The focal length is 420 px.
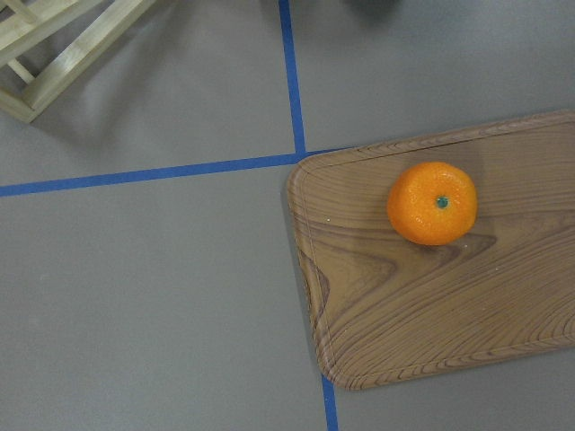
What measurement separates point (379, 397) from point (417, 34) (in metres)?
0.348

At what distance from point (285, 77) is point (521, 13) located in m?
0.244

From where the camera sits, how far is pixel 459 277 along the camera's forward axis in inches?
15.03

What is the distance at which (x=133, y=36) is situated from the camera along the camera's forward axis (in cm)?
40.5

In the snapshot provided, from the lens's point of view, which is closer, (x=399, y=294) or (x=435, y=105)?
(x=399, y=294)

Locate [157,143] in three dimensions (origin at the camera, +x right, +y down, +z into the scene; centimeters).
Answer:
(-12.4, -7.1, 39.8)

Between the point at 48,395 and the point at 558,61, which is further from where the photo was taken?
the point at 558,61

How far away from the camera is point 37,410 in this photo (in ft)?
1.240

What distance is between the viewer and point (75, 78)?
15.71 inches

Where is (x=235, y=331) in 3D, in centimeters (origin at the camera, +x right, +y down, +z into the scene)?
(-4.8, 10.5, 38.6)

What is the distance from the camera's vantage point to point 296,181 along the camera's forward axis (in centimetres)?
38.6

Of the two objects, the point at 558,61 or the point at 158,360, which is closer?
the point at 158,360

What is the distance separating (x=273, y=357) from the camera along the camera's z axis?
0.385m

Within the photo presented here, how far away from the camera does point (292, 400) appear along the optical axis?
382mm

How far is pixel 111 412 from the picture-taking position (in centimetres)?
37.9

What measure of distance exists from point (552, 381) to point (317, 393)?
0.219 meters

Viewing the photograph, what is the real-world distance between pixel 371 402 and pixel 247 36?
36.6 centimetres

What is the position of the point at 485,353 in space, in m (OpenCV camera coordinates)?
(0.179, 0.122, 0.377)

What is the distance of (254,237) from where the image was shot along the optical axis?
39.3 cm

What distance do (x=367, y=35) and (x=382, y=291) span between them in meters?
0.247

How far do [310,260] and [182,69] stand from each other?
0.221m
